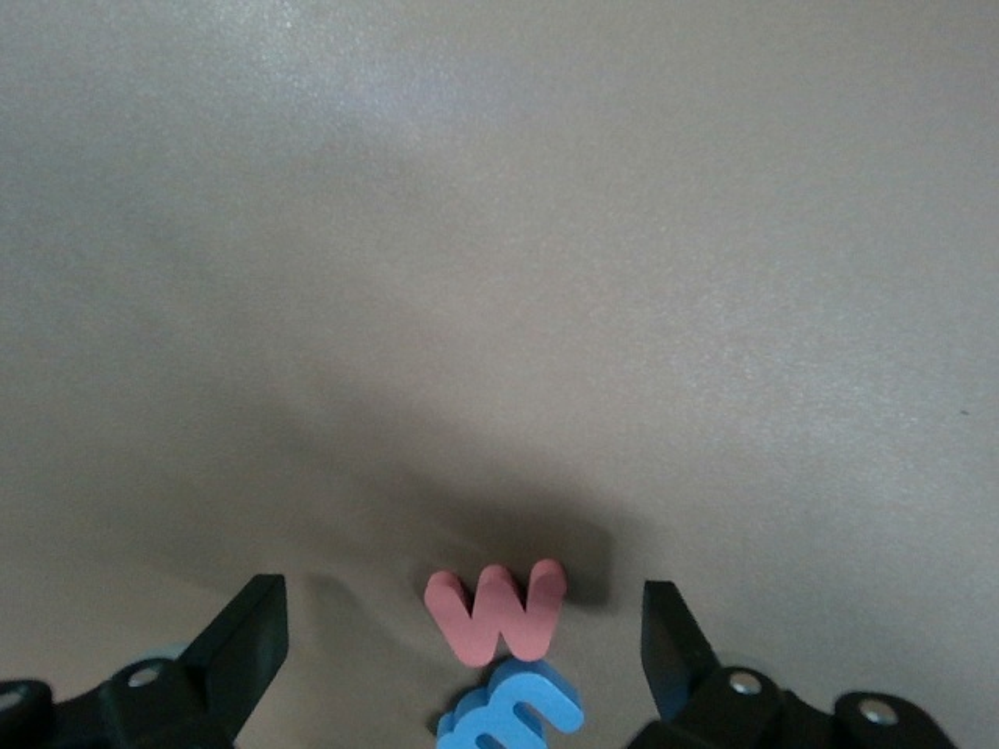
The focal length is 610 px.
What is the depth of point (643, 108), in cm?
14.0
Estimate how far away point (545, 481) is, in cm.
15.5
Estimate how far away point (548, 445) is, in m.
0.15
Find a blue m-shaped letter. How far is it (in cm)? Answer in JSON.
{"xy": [494, 710], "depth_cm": 15.9}
